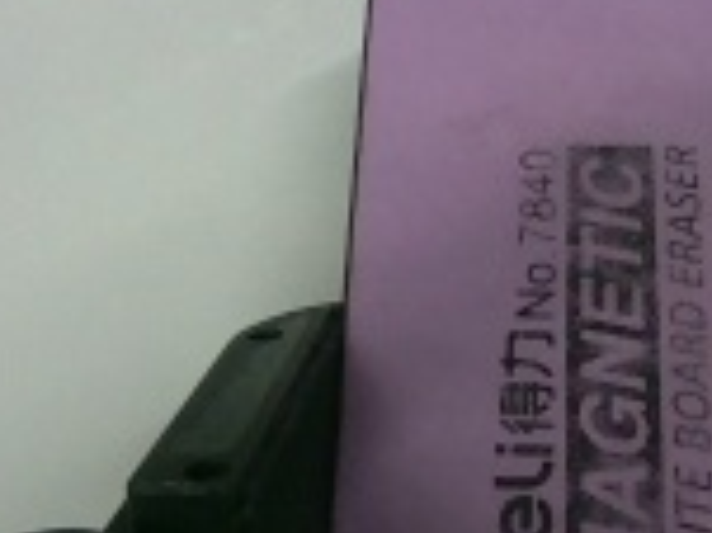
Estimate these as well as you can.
* **sensor-to-purple magnetic whiteboard eraser located at x=615, y=403 distance:** 3.3 inches
* **farther one between point x=153, y=224 and point x=351, y=455:** Point x=153, y=224
